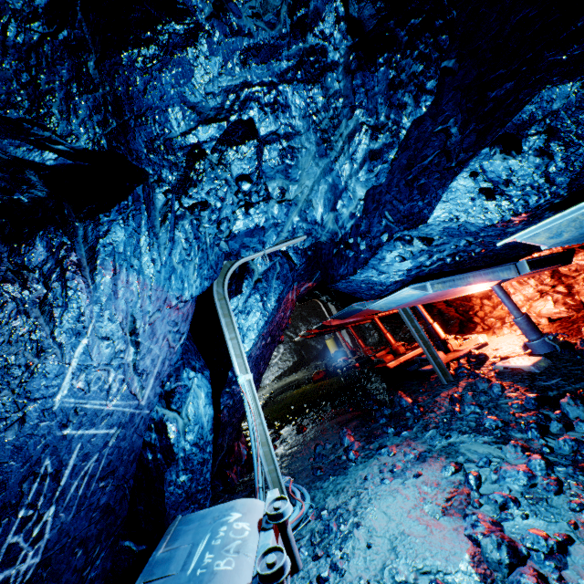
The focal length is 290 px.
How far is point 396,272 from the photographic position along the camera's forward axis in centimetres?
424

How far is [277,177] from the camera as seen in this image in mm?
3674

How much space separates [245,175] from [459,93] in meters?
2.11

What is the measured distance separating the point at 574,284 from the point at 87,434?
29.4ft

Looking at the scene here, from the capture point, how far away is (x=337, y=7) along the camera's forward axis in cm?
245

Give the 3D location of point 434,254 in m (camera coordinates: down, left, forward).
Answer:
(-0.50, -1.88, 3.84)

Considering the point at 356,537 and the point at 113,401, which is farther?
the point at 356,537

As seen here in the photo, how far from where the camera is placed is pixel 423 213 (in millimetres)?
3082

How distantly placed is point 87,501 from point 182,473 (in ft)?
3.61

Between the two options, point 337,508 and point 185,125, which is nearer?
point 185,125

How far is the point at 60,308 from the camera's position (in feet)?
6.59

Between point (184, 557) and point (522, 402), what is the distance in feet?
14.9

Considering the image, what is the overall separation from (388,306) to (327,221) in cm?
202

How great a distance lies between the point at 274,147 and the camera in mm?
3197

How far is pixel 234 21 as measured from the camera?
82.9 inches

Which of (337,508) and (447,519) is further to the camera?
(337,508)

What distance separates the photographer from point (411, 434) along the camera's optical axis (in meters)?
4.79

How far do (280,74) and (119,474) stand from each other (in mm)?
4234

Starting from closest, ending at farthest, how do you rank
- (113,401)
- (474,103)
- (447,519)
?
(474,103)
(113,401)
(447,519)

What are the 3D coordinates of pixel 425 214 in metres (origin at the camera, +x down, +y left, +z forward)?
(-0.81, -1.40, 3.07)

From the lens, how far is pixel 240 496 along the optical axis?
17.1ft

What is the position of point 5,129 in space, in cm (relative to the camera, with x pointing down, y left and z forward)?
(-102, 179, 182)

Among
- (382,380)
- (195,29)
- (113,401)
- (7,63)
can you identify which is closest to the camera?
(7,63)
